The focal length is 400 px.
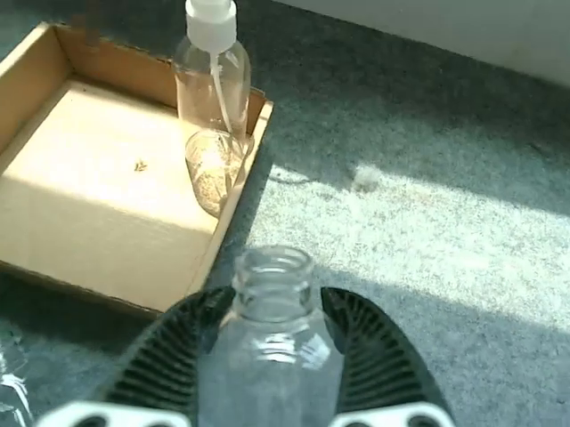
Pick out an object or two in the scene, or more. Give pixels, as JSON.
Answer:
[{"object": "uncapped bottle", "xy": [272, 357]}]

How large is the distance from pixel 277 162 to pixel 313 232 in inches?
2.35

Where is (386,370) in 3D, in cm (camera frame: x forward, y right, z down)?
(8.6, 1.9, 3.4)

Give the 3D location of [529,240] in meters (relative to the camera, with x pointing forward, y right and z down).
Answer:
(0.308, 0.179, 0.020)

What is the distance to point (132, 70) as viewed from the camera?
0.271m

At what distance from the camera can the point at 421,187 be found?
0.309 meters

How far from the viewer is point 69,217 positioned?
241 mm

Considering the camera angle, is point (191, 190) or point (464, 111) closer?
point (191, 190)

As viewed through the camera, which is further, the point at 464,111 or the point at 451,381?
the point at 464,111

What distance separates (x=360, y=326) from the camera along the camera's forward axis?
0.101 metres

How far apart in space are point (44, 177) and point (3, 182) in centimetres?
2.3

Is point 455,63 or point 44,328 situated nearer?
point 44,328

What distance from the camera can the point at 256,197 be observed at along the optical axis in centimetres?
27.5

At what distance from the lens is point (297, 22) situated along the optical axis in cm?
36.2

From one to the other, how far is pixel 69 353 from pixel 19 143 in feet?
0.447

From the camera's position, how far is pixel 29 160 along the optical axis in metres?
0.250

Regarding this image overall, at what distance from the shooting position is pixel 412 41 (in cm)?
38.5

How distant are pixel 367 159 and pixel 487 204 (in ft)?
0.331
